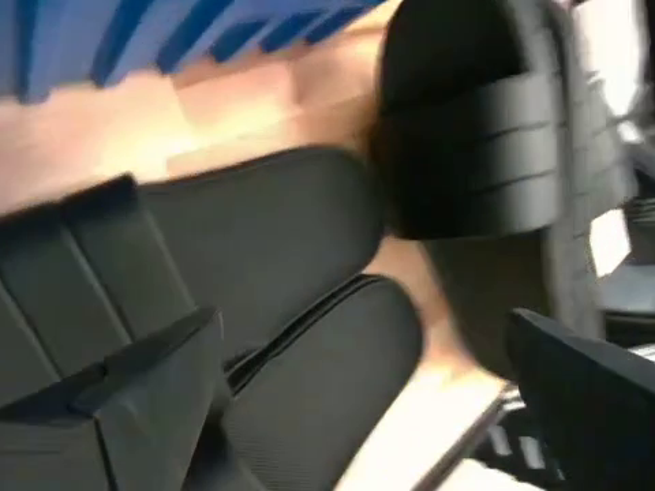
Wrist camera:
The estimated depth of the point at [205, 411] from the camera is 9.4 cm.
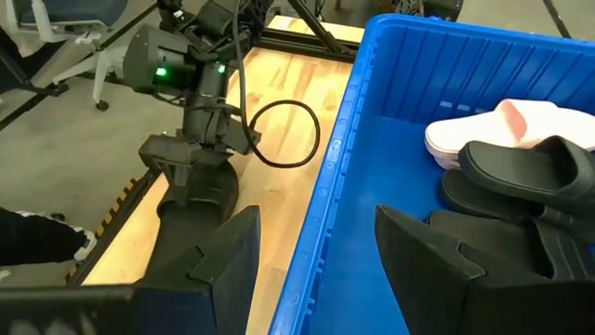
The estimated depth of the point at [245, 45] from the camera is 39.6 cm.
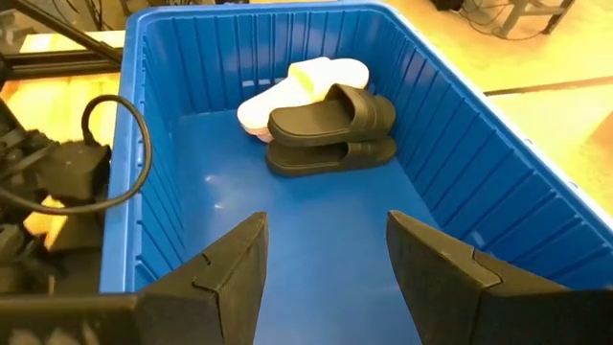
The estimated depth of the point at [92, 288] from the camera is 39.8 cm.
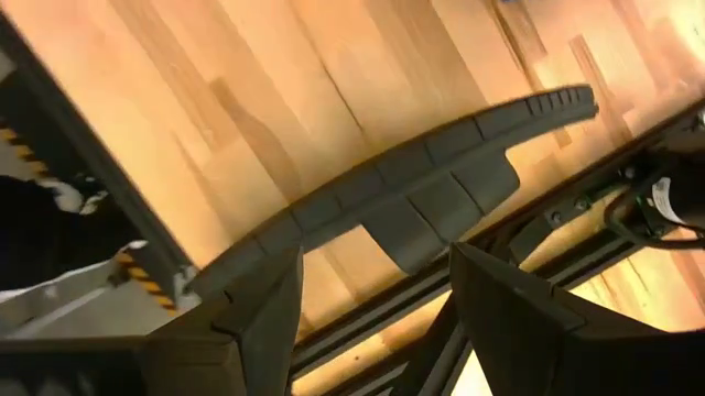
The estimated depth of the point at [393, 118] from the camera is 27.6 cm.
